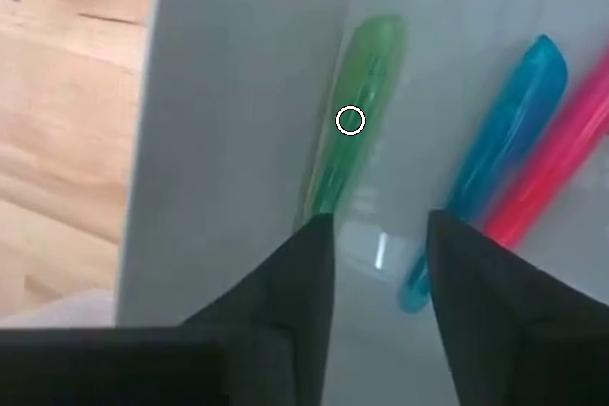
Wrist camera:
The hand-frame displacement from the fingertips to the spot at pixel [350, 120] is 0.007 metres left, 0.012 metres up and 0.052 metres forward.
